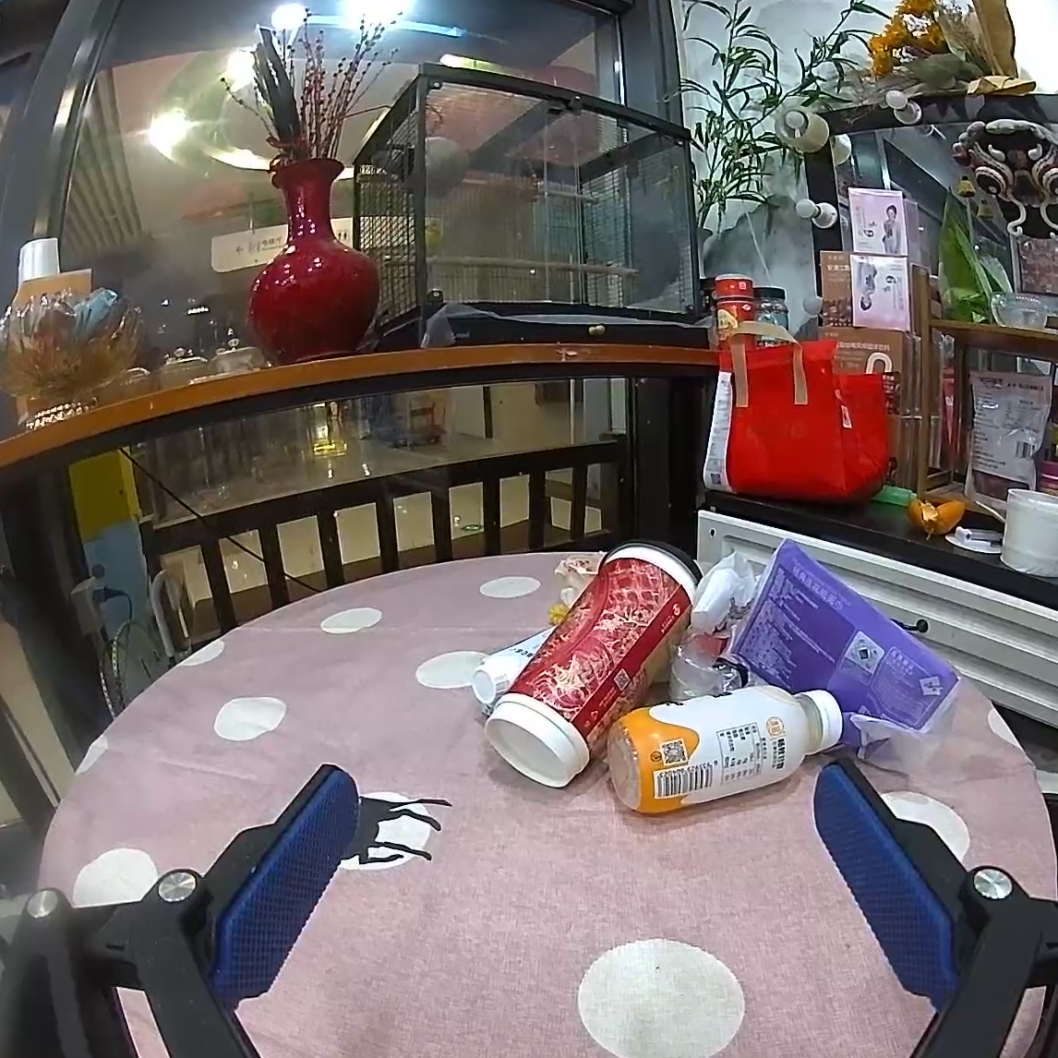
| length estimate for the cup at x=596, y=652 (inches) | 7.0 |
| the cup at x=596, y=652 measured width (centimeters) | 6.8 |
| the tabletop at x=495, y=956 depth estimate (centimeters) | 22.0 |
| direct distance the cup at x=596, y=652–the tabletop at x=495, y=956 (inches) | 7.2 |
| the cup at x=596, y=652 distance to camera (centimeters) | 33.7 |
